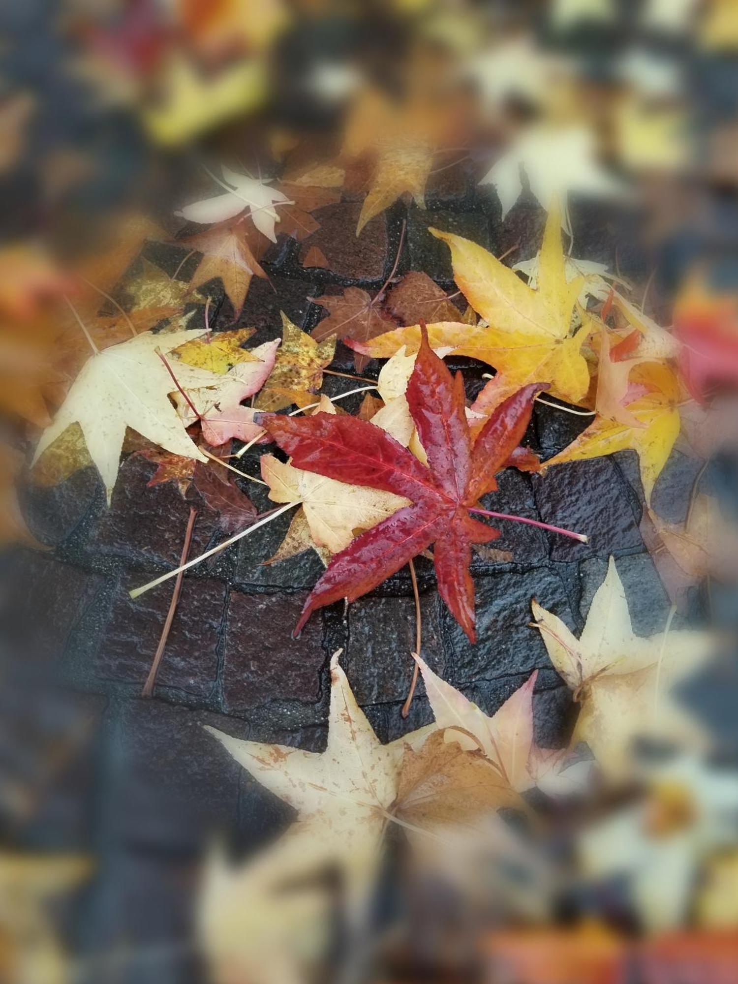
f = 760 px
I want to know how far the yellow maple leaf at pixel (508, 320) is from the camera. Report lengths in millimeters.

359 mm

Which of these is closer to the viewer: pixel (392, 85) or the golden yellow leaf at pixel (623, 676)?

the golden yellow leaf at pixel (623, 676)

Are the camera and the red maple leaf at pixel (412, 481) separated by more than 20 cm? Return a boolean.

true

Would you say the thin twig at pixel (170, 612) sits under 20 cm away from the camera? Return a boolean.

false

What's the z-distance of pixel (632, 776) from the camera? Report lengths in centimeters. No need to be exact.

30 cm

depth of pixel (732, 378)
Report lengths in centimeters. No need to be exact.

36 cm

